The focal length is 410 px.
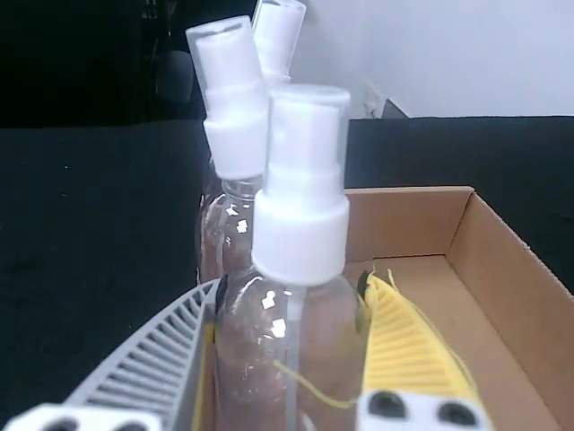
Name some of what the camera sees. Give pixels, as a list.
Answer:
- clear bottle (288,332)

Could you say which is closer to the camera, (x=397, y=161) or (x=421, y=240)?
(x=421, y=240)

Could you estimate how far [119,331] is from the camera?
0.716ft

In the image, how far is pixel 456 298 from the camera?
246 millimetres

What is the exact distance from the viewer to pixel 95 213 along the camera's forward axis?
29.6 centimetres

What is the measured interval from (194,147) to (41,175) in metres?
0.13

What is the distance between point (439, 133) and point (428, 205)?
0.23 metres

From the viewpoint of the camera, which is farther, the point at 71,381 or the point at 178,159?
the point at 178,159

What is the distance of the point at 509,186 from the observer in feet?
1.19

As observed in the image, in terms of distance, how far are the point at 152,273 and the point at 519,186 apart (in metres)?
0.32

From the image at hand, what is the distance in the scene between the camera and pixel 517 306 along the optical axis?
0.21m

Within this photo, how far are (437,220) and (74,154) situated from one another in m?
0.30

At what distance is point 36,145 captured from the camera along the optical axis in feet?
1.20

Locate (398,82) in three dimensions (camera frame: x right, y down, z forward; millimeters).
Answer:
(363, -381, 1218)

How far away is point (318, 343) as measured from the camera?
10.2cm

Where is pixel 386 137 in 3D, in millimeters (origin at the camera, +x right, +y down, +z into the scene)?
(114, -76, 426)

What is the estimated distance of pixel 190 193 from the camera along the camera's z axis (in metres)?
0.32

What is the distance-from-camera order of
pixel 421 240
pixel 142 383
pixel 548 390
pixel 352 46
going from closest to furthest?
pixel 142 383 → pixel 548 390 → pixel 421 240 → pixel 352 46
